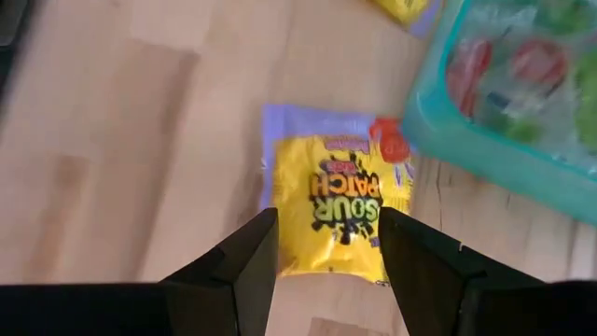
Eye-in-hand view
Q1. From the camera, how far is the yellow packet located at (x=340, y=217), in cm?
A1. 13.9 cm

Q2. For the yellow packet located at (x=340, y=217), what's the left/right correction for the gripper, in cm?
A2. 0.6 cm right

